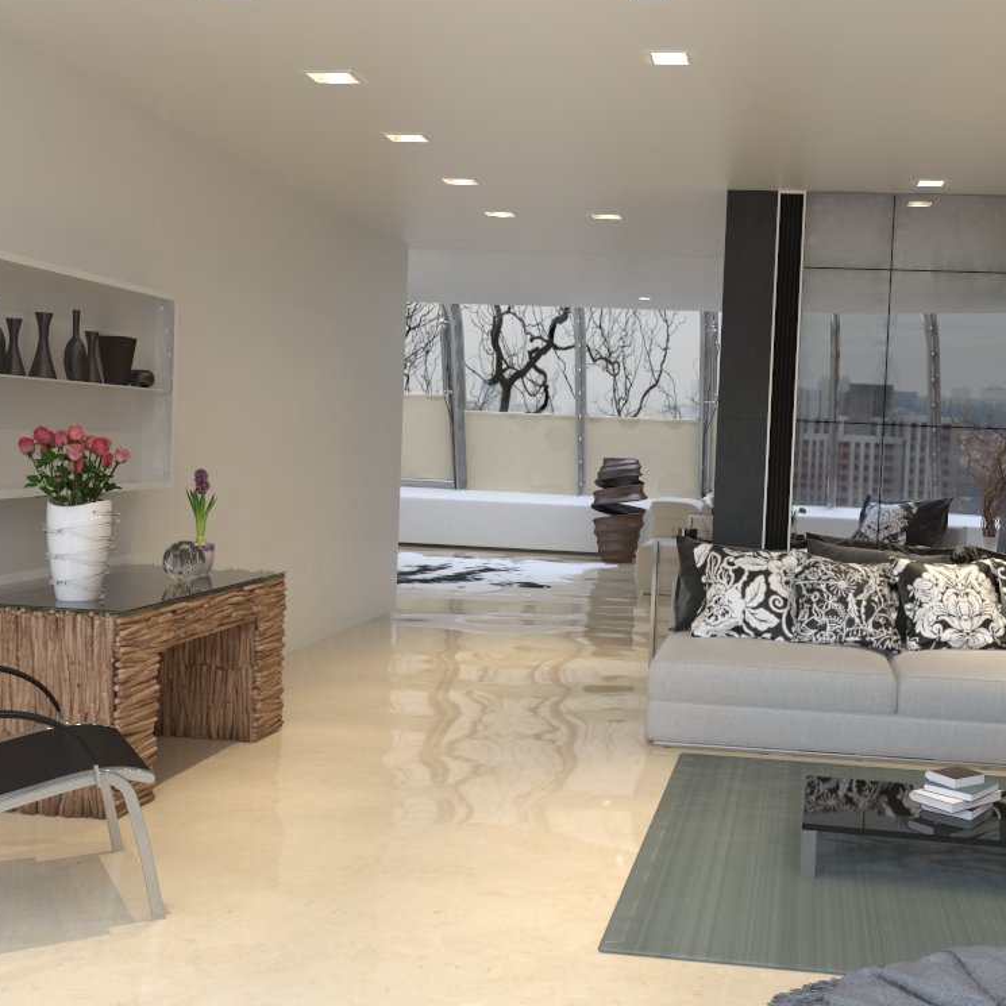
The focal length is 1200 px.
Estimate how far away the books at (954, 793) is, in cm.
419.4
